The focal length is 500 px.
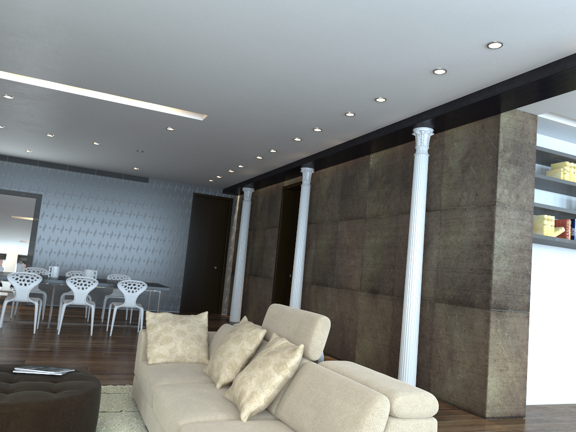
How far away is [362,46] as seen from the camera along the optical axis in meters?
3.95

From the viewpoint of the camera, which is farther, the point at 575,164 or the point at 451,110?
the point at 575,164

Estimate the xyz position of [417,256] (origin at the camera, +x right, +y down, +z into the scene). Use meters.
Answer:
(1.39, 0.44, 5.38)

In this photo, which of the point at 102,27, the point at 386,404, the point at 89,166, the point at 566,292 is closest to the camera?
the point at 386,404

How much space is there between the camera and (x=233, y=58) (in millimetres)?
4413

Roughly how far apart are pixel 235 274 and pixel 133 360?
5.05 metres

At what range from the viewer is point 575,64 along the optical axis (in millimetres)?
3723

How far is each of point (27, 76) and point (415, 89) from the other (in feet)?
14.0

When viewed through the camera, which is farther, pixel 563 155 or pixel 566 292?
pixel 566 292

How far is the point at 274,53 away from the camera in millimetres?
4217

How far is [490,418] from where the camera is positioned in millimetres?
4602

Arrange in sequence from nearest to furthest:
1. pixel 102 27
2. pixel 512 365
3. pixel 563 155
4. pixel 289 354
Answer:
pixel 289 354 < pixel 102 27 < pixel 512 365 < pixel 563 155

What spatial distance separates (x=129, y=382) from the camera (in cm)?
471

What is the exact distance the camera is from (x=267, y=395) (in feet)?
8.67

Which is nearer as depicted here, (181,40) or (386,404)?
(386,404)

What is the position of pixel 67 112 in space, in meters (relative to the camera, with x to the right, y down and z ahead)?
(-2.92, -1.38, 6.62)

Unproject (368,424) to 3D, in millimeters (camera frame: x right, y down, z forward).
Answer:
(341, 884, 2109)

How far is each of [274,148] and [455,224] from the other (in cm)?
323

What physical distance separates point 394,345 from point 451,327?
3.30ft

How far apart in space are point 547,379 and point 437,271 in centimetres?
172

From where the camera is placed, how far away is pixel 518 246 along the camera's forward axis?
488cm

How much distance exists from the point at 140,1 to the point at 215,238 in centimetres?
875

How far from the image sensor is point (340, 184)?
7.67 meters
